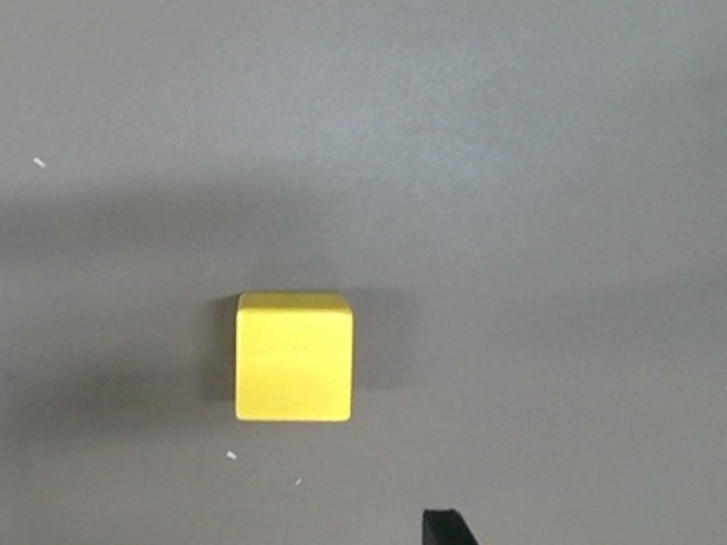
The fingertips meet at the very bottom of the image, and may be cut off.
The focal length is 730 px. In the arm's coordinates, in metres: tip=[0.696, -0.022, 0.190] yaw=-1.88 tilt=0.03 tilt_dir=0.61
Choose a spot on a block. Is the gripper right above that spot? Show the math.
Block: pixel (291, 356)
Going straight down, the gripper lands at: (237, 367)
Gap right in the picture ≈ 0.023 m
Gap up in the picture ≈ 0.004 m
Picture right, in the arm's axes = (cos(yaw), sin(yaw)) = (cos(-1.88), sin(-1.88)) = (-0.304, -0.953)
Picture up, in the arm's axes = (-sin(yaw), cos(yaw)) = (0.953, -0.304)
Move = gap right × picture right + gap up × picture up = 0.023 × (-0.304, -0.953) + 0.004 × (0.953, -0.304) = (-0.003, -0.023) m
Target = tip + move = (0.696, -0.022) + (-0.003, -0.023) = (0.693, -0.045) m
Length of the move = √((-0.003)² + (-0.023)²) = 0.023 m
Lined up (within 0.02 m)? 0.023 ≥ 0.02, so no
